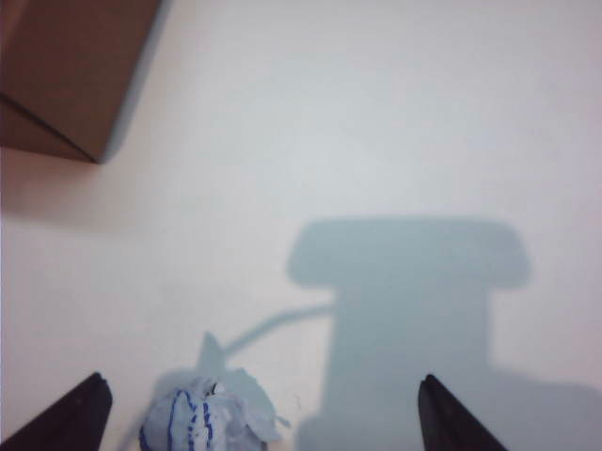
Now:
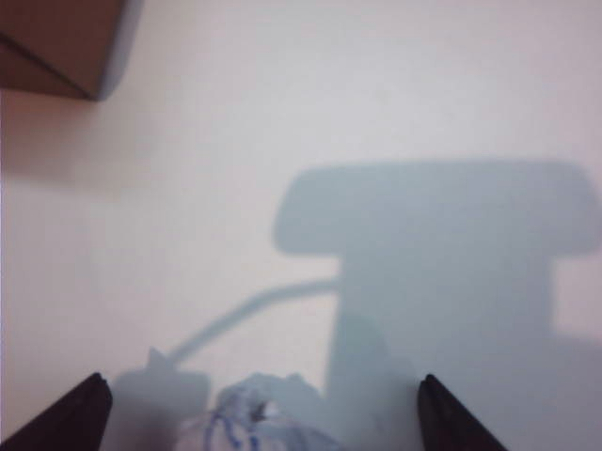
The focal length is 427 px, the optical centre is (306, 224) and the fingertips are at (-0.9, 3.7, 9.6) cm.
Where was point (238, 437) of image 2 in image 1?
[195, 403]
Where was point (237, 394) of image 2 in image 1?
[198, 380]
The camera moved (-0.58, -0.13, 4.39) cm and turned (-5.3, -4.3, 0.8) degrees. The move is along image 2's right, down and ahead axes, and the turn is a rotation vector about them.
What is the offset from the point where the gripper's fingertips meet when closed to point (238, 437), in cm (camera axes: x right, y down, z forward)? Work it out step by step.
Match in image 1: (195, 403)
Lens distortion: small
With the camera's turn undone = (195, 403) rotated by (5.3, 4.3, -0.8) degrees = (234, 357)
Disparity in y = 357 − 437 = -80 px
Pixels from centre = 357 − 224 = 133 px
Depth = (focal length × move down − pixels from centre × move ahead) / disparity = (427 × (-0.13) − 133 × 4.39) / (-80) = (-55.51 − 583.87) / (-80) = -639.38 / (-80) = 8.0 cm
Right of the camera = (x − centre x) × depth / focal length = (238 − 306) × 8.0 / 427 = -1.3 cm
Down from the camera = (y − centre y) × depth / focal length = (437 − 224) × 8.0 / 427 = 4.0 cm
Offset = (right, down, depth) − fingertips = (-1.3, 4.0, 8.0) − (-0.9, 3.7, 9.6) = (-0.4, 0.3, -1.6) cm
Would closing now pinch that exact spot? yes
